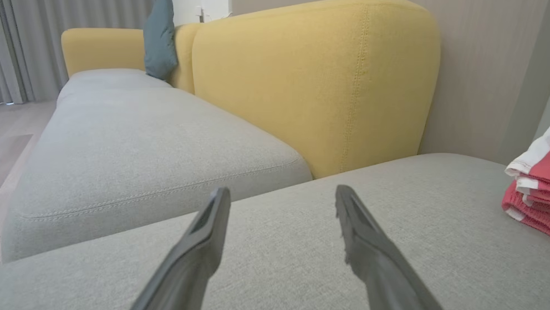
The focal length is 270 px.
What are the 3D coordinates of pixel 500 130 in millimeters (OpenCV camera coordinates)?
(520, -58, 602)

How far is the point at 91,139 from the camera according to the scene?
1.932 feet

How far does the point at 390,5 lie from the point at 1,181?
162.3 centimetres

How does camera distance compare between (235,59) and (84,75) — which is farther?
(84,75)

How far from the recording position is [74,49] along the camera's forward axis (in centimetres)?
223.7

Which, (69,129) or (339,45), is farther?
(69,129)

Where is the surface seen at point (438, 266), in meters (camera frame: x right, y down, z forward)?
(0.146, 0.100, 0.230)

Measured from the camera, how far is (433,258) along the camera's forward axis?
0.790ft

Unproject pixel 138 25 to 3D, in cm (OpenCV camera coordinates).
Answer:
(-154.5, -146.7, 314.3)

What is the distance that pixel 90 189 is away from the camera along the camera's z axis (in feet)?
1.405

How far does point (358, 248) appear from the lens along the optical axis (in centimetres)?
7.8

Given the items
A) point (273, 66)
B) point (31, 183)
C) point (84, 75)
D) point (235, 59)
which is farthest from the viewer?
point (84, 75)

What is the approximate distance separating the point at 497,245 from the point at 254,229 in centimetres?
25.2

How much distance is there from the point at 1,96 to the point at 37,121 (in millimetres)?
1070

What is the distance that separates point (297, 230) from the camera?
0.934 ft

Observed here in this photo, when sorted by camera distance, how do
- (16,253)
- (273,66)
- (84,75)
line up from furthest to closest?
(84,75) > (273,66) > (16,253)

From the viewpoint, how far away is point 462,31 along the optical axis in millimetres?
643

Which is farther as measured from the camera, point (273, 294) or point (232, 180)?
point (232, 180)

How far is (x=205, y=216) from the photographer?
90mm

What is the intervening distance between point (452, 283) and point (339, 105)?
17.00 inches

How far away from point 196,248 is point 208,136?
570 millimetres

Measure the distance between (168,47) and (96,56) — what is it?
116.4 cm

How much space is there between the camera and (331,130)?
24.24 inches
